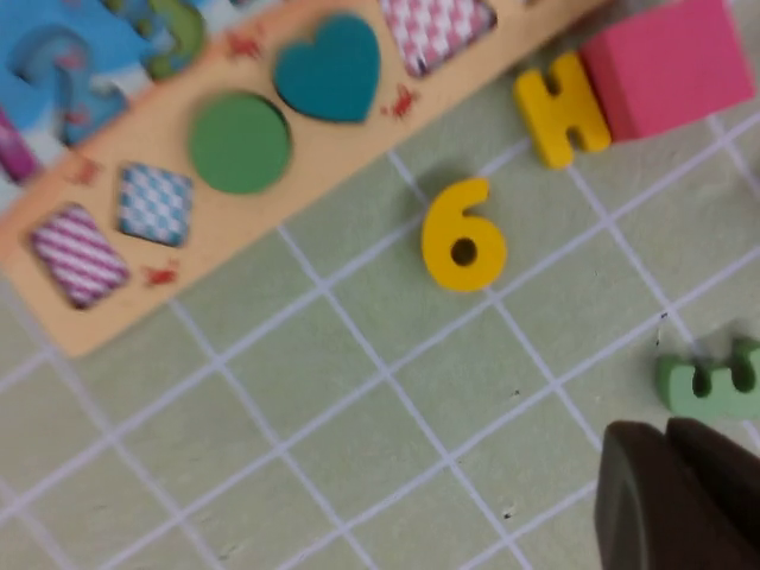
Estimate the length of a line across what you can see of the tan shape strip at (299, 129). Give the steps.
Actual span ≈ 6.2 cm
Opposite edges: (232, 30), (336, 183)
Span in the image = √((336 − 232)² + (183 − 30)²) = 185 px
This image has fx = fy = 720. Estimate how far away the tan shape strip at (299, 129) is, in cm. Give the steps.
Depth = focal length × actual span ÷ span in the image = 720 × 6.2 ÷ 185 = 24.1 cm
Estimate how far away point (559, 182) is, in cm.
25.2
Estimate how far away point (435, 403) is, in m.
0.259
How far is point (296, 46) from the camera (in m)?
0.242
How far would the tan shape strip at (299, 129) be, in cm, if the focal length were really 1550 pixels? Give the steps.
Depth = focal length × actual span ÷ span in the image = 1550 × 6.2 ÷ 185 = 51.9 cm
